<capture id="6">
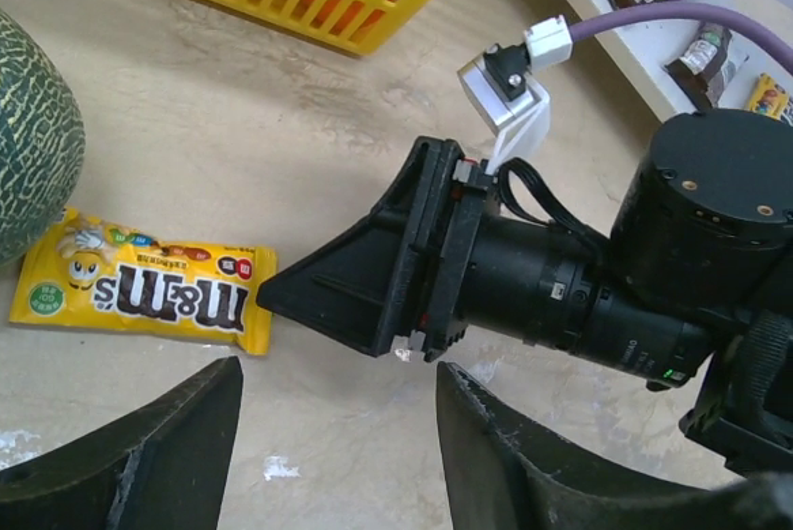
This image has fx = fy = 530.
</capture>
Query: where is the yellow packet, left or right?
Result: left
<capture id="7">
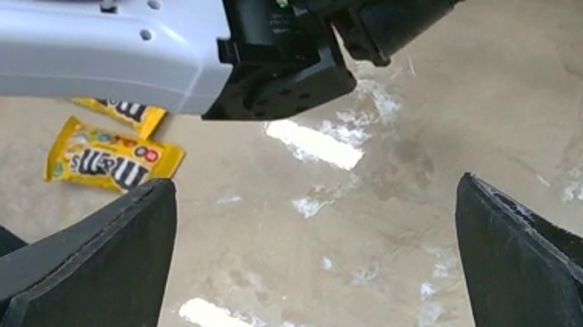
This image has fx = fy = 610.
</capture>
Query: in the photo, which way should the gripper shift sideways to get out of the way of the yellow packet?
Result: right
